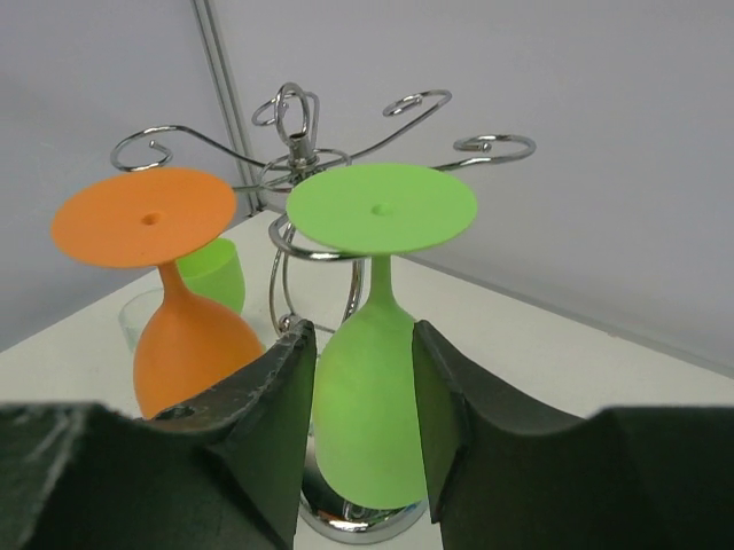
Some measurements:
Distance from the fingertips to the lime-green plastic cup seen at (x=220, y=275): 0.37 meters.
The Euclidean distance from the gripper fingertips to the stem seen at (x=381, y=277) is 0.05 meters.
